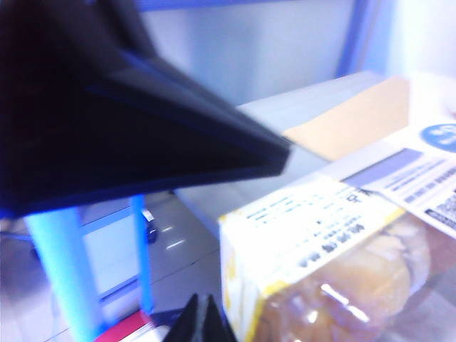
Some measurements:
* **remaining end effector advance to the brown envelope:** 0.22 m.
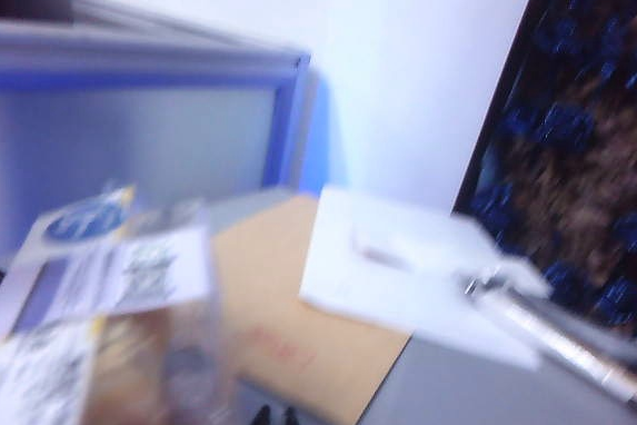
* **remaining end effector advance to the brown envelope:** 0.11 m.
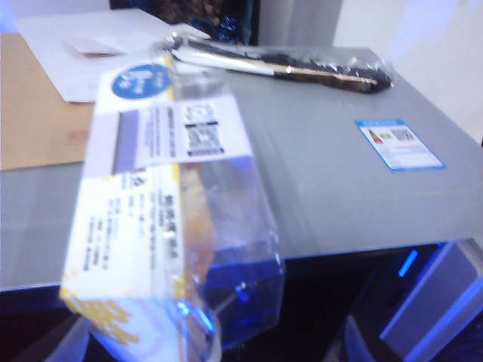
* **remaining end effector advance to the brown envelope:** 0.16 m.
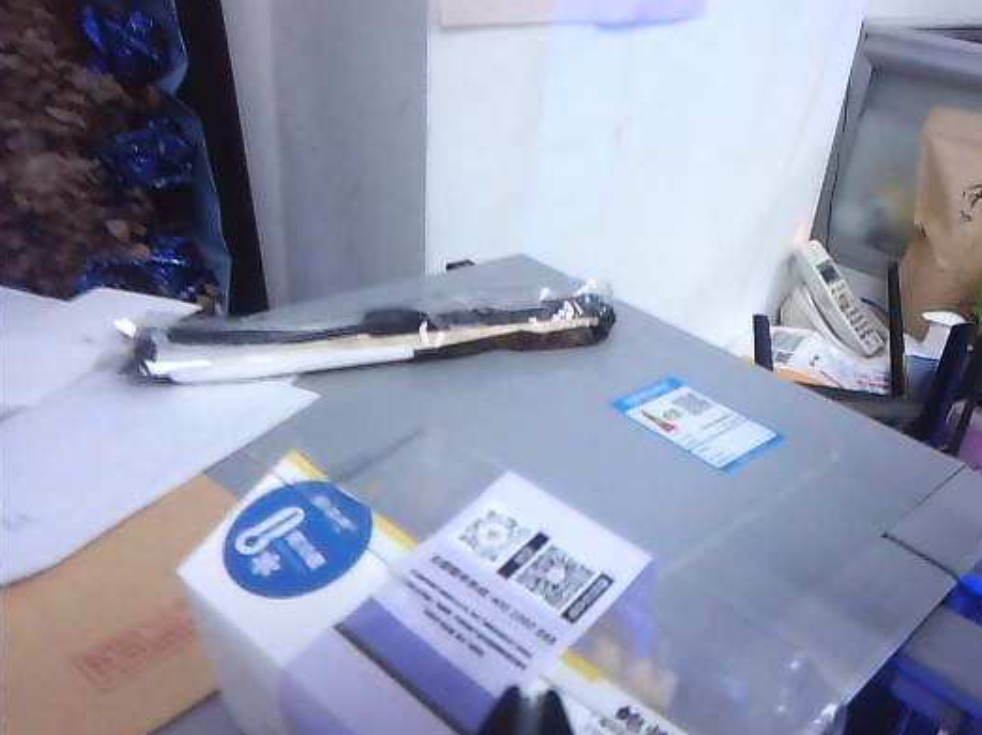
* **remaining end effector advance to the brown envelope @ column 102, row 658:** 0.09 m.
